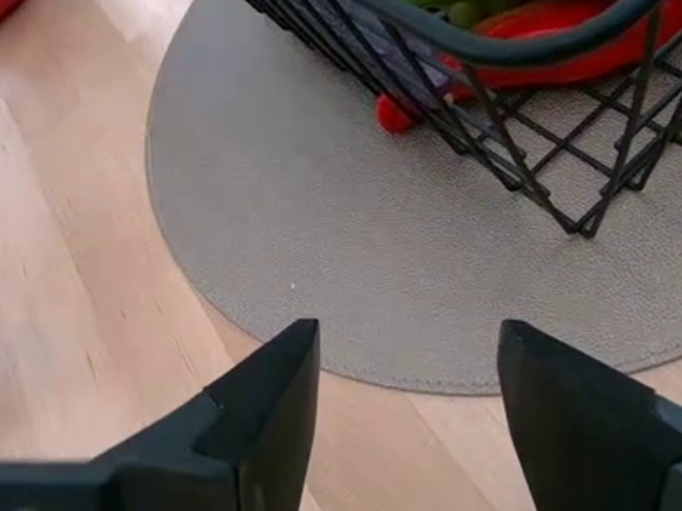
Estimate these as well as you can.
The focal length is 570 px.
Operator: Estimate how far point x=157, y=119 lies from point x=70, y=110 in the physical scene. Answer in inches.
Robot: 3.3 inches
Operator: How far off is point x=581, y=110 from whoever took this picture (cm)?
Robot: 22.7 centimetres
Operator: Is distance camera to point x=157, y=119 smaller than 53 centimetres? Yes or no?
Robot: yes
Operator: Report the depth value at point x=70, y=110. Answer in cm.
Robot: 37.3 centimetres
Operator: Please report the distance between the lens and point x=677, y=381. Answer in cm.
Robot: 17.0 centimetres
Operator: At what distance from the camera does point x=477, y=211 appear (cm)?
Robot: 22.3 centimetres
